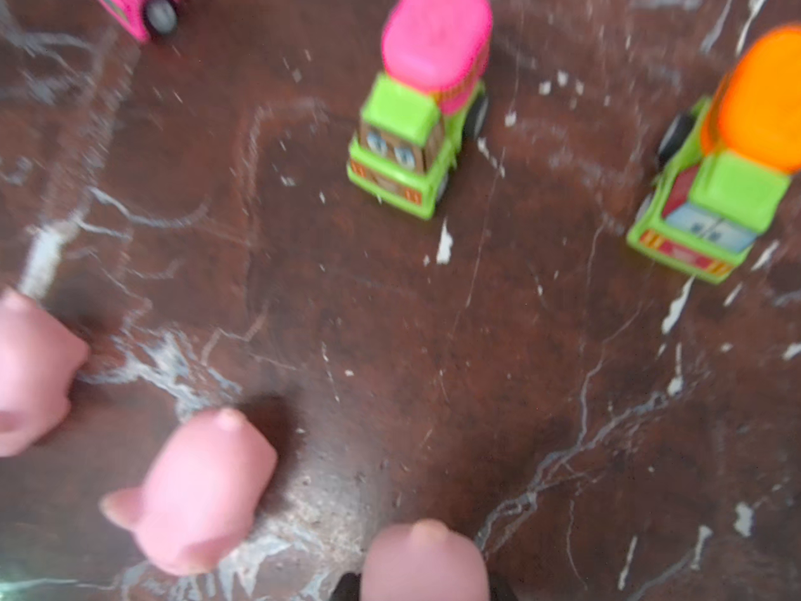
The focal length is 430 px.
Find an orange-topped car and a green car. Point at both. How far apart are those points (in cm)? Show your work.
Orange-topped car: pixel (734, 150), depth ≈ 10.4 cm
Green car: pixel (404, 150), depth ≈ 11.7 cm
Offset in the image plane ≈ 8.0 cm
Depth offset = 11.7 - 10.4 = 1.3 cm
Distance = √(offset in the image plane² + depth offset²) = √(8.0² + 1.3²) = 8.1 cm
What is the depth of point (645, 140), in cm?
13.7
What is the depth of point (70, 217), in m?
0.152
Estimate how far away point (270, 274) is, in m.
0.144
